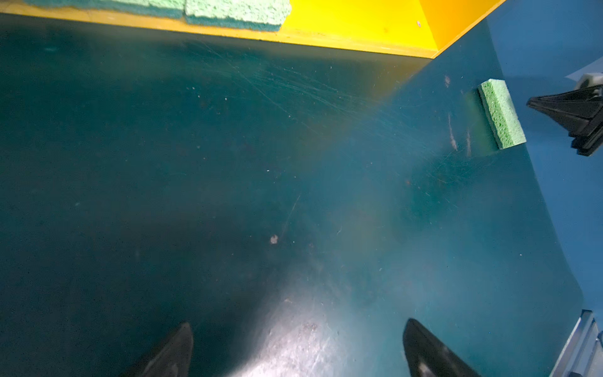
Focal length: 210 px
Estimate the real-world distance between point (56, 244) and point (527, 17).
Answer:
Somewhere around 0.764 meters.
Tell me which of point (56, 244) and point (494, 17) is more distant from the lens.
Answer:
I'd go with point (494, 17).
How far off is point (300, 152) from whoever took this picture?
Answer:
I'd estimate 0.166 meters.
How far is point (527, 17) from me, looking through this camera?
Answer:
0.433 meters.
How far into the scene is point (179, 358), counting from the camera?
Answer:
0.082 meters from the camera.
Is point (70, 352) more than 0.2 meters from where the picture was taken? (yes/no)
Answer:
no
